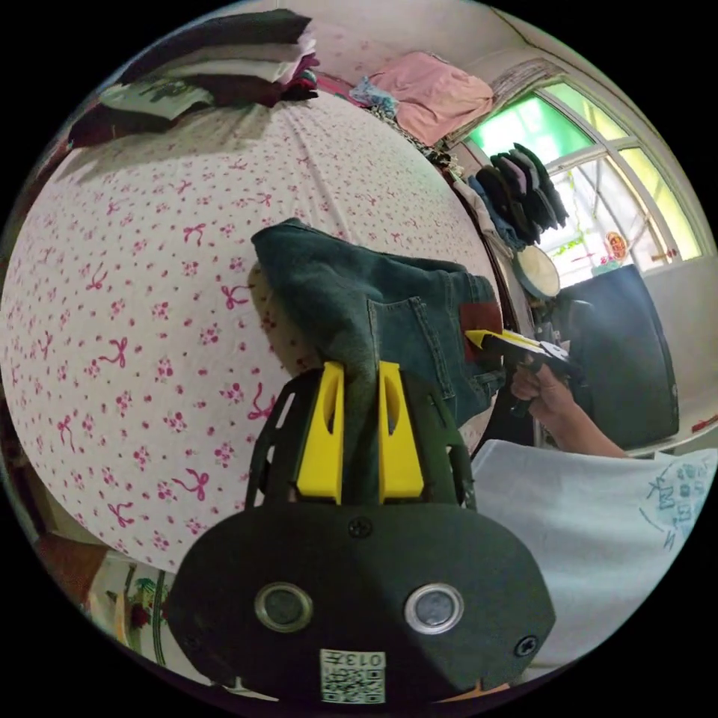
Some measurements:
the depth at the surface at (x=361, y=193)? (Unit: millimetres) 353 mm
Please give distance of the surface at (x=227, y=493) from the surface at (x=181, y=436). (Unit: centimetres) 7.2 cm
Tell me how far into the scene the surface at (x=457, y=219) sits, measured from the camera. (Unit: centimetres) 63.6 cm
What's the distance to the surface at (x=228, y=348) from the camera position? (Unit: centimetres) 18.9 cm
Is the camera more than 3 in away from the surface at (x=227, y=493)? Yep
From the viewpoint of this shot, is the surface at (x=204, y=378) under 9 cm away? Nope
